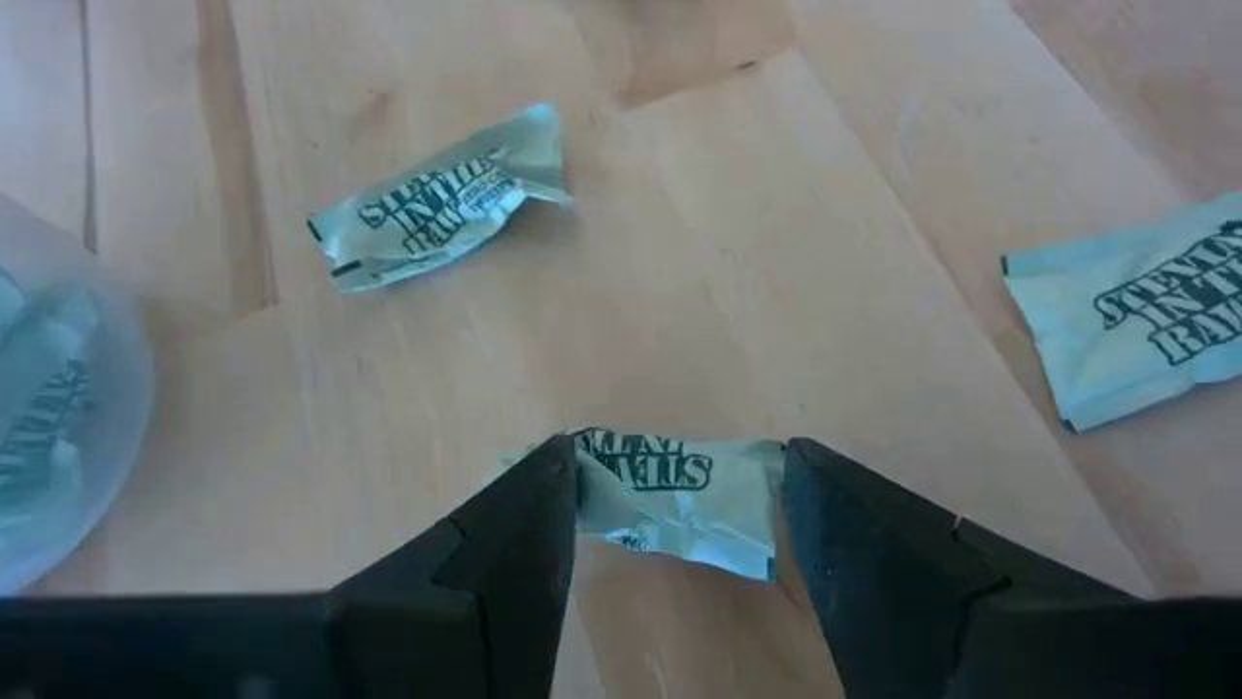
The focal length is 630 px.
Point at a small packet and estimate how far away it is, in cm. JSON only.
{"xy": [429, 214], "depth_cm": 13.4}
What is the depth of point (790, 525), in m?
0.104
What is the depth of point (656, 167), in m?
0.137
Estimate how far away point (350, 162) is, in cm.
15.0
